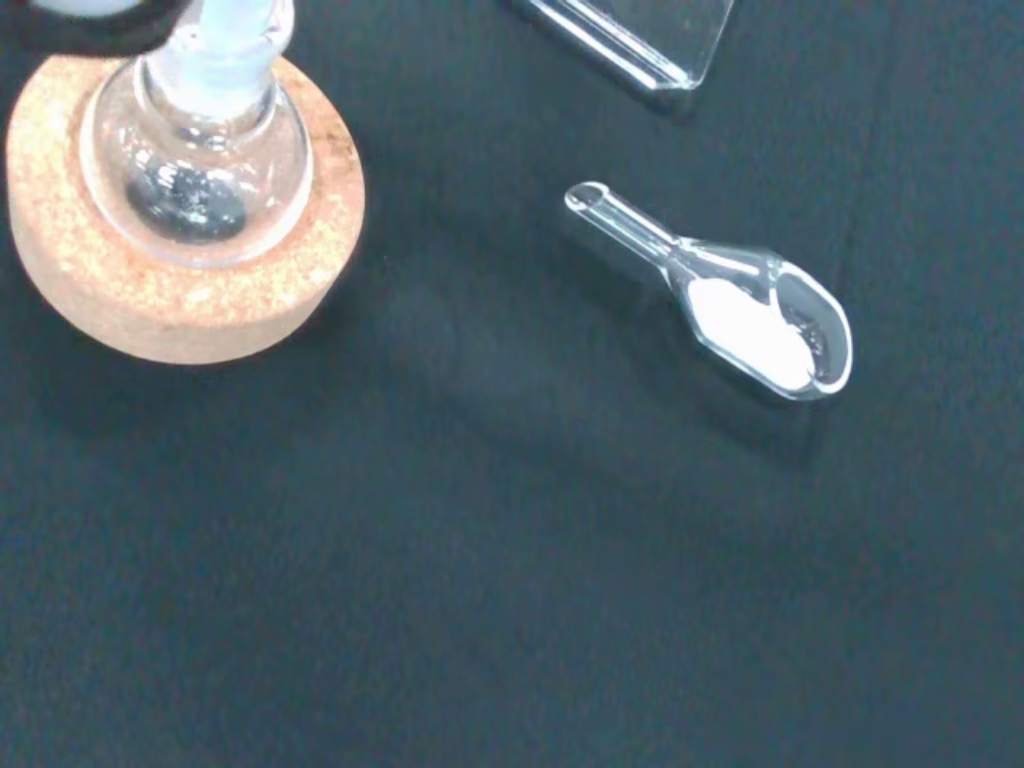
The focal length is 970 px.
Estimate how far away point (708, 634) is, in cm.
28.2
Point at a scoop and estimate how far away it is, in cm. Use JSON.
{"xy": [752, 304], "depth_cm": 30.7}
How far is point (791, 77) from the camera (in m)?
0.369
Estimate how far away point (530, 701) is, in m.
0.254
